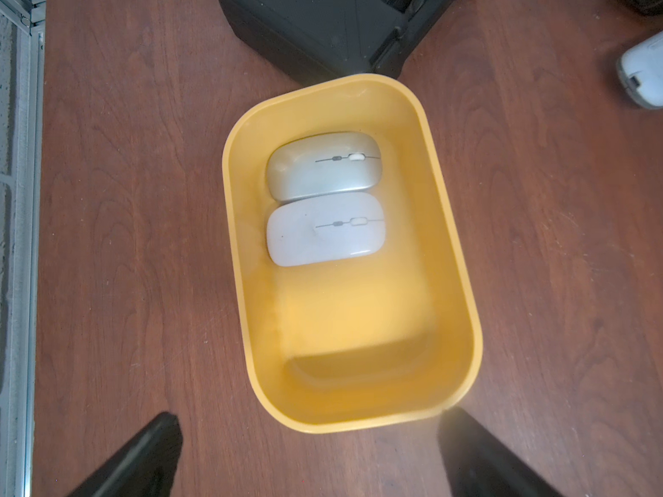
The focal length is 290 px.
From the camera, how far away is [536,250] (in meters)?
0.27

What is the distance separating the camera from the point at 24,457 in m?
0.31

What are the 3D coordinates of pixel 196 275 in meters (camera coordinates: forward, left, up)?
(0.292, 0.143, -0.027)

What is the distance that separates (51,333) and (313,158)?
338mm

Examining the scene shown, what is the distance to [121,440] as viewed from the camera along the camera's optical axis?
0.27 metres

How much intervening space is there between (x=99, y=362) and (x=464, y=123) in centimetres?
44.2

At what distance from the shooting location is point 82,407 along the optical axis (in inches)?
10.96

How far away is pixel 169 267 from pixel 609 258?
0.42m

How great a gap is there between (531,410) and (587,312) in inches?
3.64

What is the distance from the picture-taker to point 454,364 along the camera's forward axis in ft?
0.70

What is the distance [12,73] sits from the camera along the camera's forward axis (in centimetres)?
39.1

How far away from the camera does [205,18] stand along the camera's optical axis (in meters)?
0.35

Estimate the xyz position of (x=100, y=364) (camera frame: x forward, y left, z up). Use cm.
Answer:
(28.4, 24.5, -11.6)

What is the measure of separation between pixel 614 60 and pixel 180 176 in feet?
1.47

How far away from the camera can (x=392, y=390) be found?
0.23 meters

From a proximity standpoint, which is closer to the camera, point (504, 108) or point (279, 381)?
point (279, 381)

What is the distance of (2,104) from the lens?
371mm

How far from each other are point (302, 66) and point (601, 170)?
29.0 centimetres

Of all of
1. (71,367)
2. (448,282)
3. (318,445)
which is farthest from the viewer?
(71,367)

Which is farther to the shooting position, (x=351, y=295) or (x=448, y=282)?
(x=351, y=295)

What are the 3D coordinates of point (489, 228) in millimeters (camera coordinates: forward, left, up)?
(277, -146, 17)

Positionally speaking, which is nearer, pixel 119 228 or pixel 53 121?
pixel 119 228

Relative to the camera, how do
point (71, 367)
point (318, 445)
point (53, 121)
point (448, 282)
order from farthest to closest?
point (53, 121) → point (71, 367) → point (318, 445) → point (448, 282)
